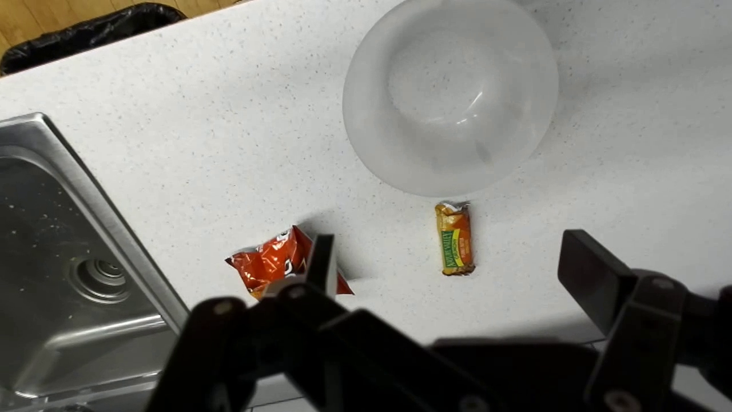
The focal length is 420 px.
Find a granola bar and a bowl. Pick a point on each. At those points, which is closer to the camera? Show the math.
Granola bar: pixel (456, 241), depth ~ 54.5 cm
Bowl: pixel (451, 166), depth ~ 45.6 cm
Depths: 45.6 < 54.5
Answer: bowl
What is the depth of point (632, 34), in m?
0.432
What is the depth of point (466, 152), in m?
0.460
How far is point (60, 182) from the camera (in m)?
0.507
